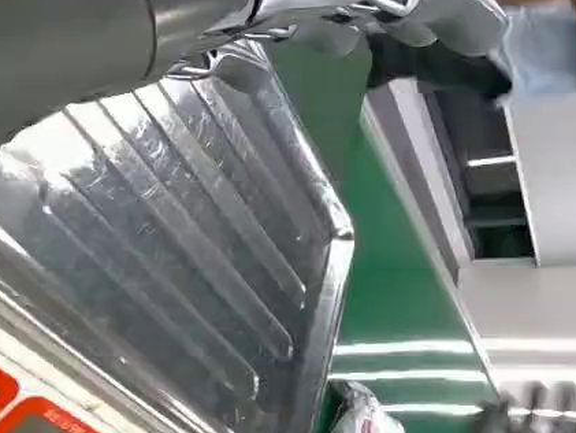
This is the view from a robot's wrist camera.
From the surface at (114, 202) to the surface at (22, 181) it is 4.6 cm.
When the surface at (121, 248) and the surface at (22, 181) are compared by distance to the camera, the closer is the surface at (22, 181).
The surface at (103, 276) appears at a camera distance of 23.4 cm.
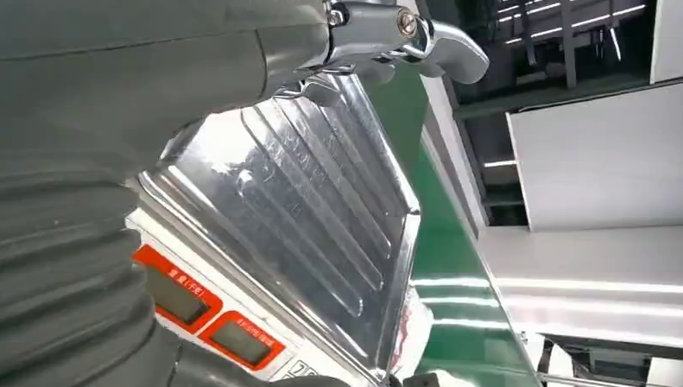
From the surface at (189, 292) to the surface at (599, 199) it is 274.6 cm.
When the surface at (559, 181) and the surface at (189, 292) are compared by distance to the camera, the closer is the surface at (189, 292).
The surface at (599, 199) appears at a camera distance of 233.2 cm.
